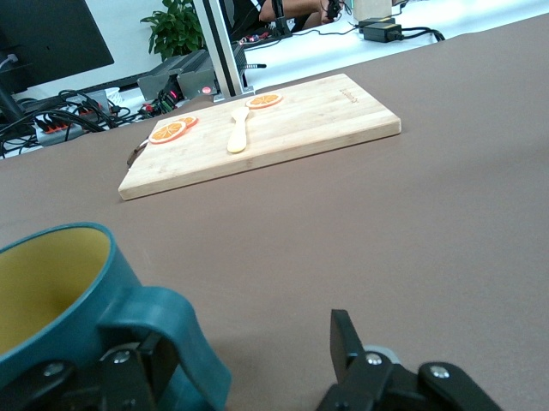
lateral correction for the teal handle at (177, 342):
left
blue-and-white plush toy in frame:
no
